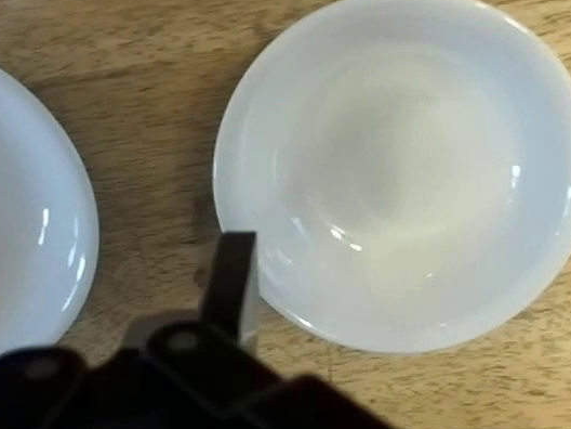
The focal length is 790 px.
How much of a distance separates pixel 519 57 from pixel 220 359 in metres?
0.20

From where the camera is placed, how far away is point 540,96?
11.11 inches

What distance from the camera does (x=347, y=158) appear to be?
0.30 meters

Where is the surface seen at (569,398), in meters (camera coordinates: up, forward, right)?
(-0.080, 0.348, 0.125)

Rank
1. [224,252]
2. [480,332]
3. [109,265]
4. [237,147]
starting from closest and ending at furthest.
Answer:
[224,252] < [237,147] < [480,332] < [109,265]

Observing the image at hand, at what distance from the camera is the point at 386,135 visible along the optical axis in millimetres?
301

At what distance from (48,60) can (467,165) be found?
0.545ft

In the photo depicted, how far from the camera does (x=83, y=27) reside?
301 millimetres

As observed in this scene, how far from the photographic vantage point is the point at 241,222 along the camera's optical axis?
295mm

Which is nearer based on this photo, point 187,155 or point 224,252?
point 224,252

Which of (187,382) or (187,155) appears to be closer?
(187,382)

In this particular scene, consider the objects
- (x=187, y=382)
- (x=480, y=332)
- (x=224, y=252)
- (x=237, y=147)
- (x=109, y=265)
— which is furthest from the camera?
(x=109, y=265)

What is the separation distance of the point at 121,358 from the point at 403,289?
7.94 inches

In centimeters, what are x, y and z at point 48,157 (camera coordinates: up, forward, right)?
(2.0, 28.4, -8.4)

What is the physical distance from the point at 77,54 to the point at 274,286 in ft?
0.38

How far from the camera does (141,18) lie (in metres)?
0.30

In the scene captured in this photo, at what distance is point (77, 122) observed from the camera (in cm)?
31.4

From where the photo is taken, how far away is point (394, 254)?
313 millimetres

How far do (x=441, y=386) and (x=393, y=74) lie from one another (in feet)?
0.47

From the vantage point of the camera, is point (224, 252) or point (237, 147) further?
point (237, 147)

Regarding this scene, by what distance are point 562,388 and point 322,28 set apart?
19.3 centimetres

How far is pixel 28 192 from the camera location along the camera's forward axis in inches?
11.94

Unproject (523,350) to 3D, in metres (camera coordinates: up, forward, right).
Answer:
(-0.058, 0.341, 0.103)
